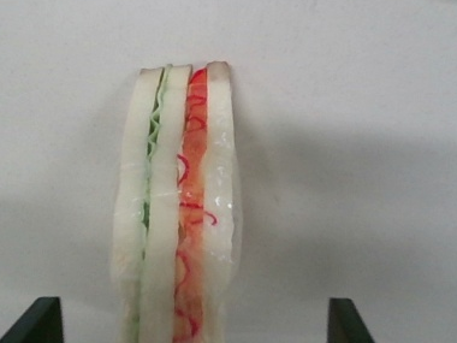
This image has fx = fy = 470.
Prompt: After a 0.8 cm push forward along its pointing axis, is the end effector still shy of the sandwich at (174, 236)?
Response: Yes.

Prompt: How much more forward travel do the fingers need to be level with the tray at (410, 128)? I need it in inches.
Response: 3.7 in along the approach axis.

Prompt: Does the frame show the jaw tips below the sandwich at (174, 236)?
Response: Yes.

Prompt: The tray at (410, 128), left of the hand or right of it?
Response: Should be right.

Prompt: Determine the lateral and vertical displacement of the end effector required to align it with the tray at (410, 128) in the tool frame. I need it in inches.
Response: It's 4.2 in right and 2.1 in up in the gripper's frame.

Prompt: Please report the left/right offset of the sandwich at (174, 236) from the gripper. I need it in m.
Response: Around 0.011 m left.

